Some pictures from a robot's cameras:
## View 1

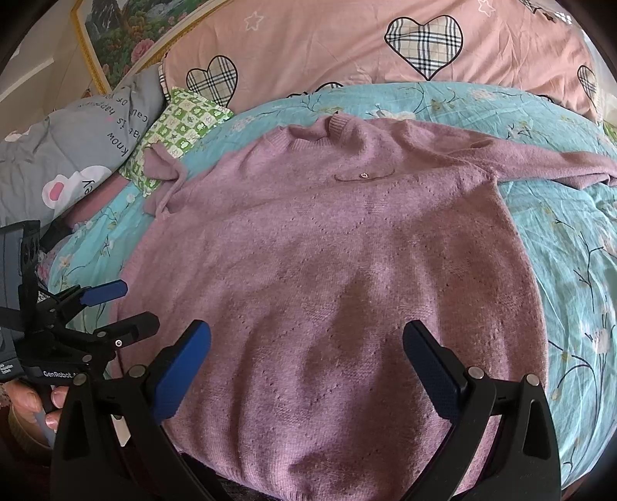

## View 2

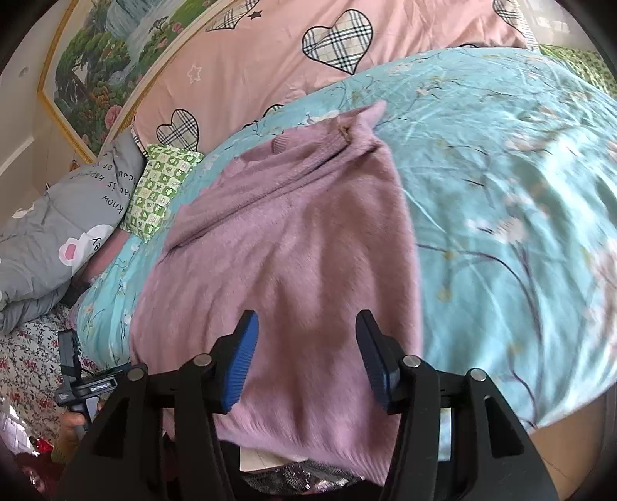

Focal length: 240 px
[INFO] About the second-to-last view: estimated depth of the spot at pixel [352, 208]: 21 centimeters
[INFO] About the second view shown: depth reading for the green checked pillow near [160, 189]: 69 centimeters
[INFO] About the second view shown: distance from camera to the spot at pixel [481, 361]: 9 centimeters
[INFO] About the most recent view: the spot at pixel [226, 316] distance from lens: 22 centimeters
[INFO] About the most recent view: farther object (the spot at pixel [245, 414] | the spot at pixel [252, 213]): the spot at pixel [252, 213]
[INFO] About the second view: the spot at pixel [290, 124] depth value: 49 centimeters
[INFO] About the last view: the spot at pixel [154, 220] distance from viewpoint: 67 centimeters
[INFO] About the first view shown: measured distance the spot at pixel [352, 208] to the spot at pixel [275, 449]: 19 centimeters
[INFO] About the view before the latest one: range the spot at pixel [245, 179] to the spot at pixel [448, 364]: 30 centimeters
